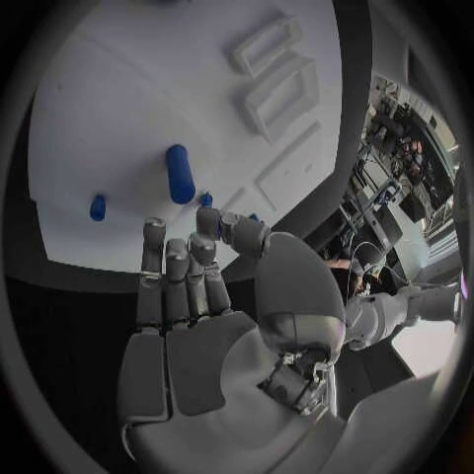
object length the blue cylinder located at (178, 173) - 4cm
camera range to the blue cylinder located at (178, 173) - 7cm
